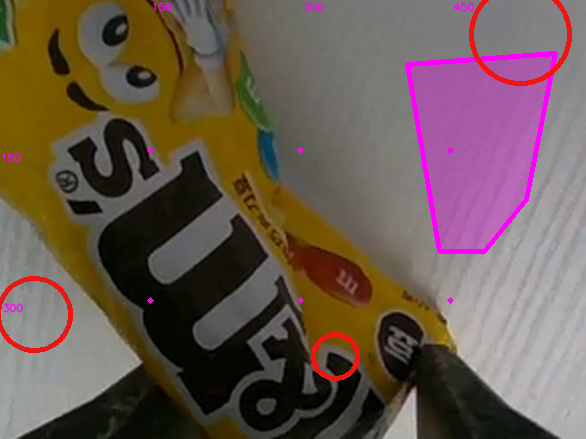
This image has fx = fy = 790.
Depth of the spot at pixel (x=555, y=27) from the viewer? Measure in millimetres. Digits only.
145
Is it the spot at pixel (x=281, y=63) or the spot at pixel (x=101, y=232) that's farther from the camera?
spot at pixel (x=281, y=63)
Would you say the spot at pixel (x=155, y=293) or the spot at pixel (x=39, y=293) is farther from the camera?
spot at pixel (x=39, y=293)
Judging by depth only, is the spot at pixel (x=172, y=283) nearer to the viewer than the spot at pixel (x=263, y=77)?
yes
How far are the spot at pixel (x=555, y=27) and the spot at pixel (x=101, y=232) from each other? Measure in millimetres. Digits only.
91
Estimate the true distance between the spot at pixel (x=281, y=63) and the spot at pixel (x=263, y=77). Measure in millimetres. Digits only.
4
